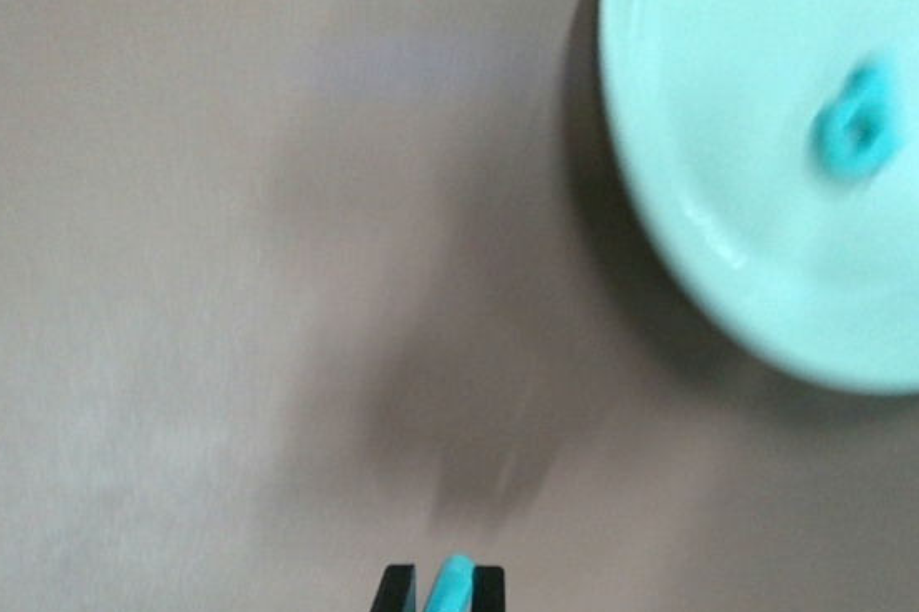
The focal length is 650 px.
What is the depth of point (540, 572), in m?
0.21
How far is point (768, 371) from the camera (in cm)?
21.5
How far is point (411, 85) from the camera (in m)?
0.18
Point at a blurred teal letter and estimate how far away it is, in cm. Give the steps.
Pixel: (860, 120)
Opposite edges: (847, 82), (857, 180)
Span in the image = sqrt((857 - 847)^2 + (180 - 82)^2) = 99 px
Actual span: about 3.0 cm
Distance = focal length * actual span / span in the image = 650 * 3.0 / 99 = 19.7 cm
